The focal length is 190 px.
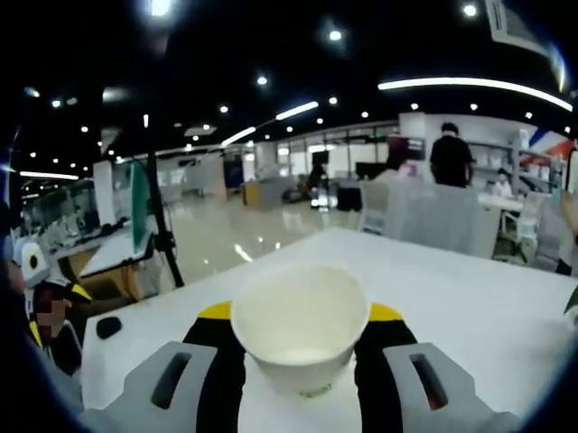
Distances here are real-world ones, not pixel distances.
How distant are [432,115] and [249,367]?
527.5 cm

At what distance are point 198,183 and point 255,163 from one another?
1997mm

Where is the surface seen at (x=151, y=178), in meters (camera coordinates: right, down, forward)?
(-0.498, -0.139, 0.498)

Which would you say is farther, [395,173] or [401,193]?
[395,173]

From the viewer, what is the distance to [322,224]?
3.838 m

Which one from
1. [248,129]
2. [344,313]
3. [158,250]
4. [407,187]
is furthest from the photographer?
[248,129]

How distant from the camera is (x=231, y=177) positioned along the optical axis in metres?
5.792

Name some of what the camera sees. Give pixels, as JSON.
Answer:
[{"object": "white paper cup", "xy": [299, 347]}, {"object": "seated person", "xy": [45, 316]}, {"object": "white table", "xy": [470, 307]}]

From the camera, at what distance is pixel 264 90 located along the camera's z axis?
3.222 meters

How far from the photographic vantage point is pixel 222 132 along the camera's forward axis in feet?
17.287

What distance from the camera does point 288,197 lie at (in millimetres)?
5665

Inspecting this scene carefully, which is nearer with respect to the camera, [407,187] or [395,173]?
[407,187]

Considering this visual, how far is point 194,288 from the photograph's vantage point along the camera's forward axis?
1.673 ft

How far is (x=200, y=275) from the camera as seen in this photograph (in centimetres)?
220.3

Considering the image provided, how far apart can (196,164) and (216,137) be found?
1.089 metres

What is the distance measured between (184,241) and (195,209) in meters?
2.646

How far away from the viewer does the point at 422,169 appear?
2291 millimetres

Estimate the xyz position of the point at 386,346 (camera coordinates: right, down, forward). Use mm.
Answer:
(38, 55, 62)
